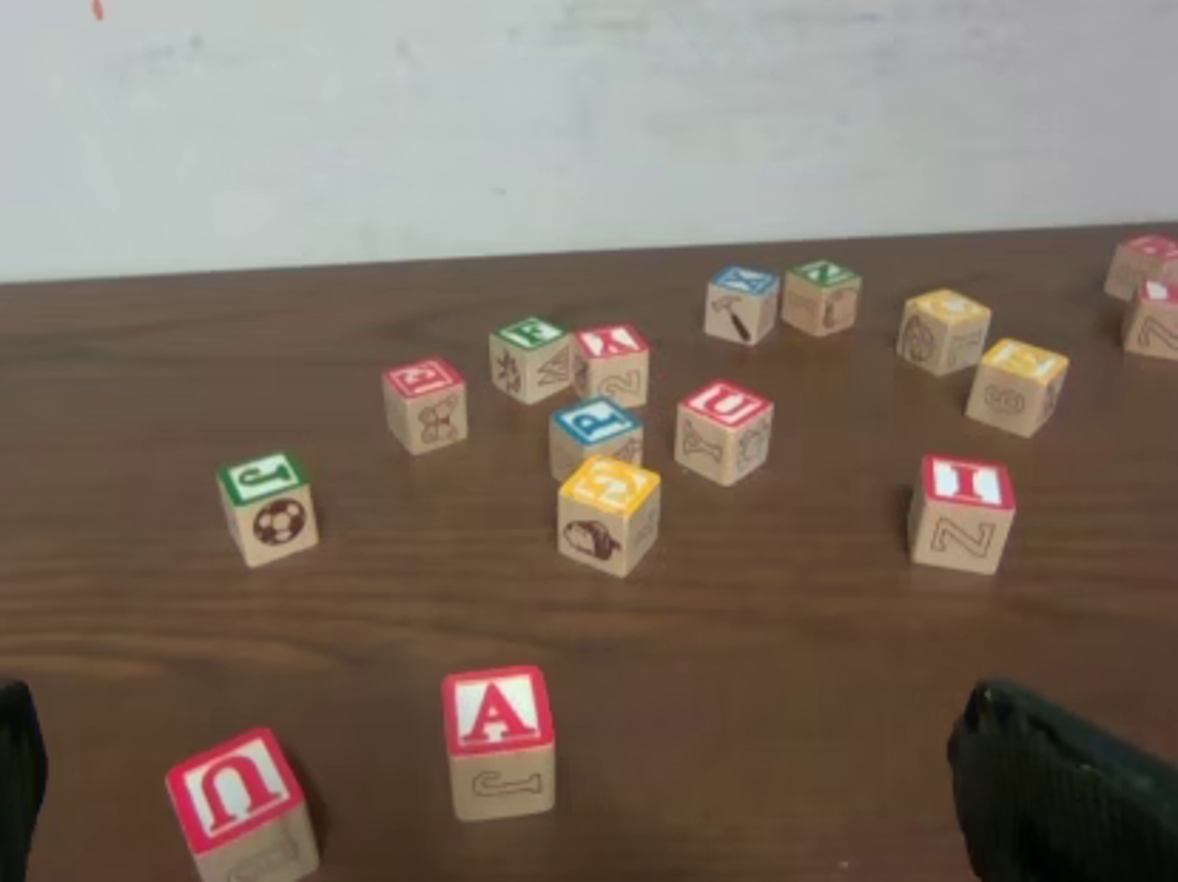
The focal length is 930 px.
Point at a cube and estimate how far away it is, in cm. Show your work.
Pixel: (502, 726)
Endpoints: (493, 668), (507, 818)
Apparent span = √((507 - 493)² + (818 - 668)²) = 151 px
Real span ≈ 4.3 cm
Depth = focal length · real span / apparent span = 930 · 4.3 / 151 = 26.5 cm
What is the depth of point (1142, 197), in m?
0.62
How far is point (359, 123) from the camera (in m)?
0.58
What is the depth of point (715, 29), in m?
0.56
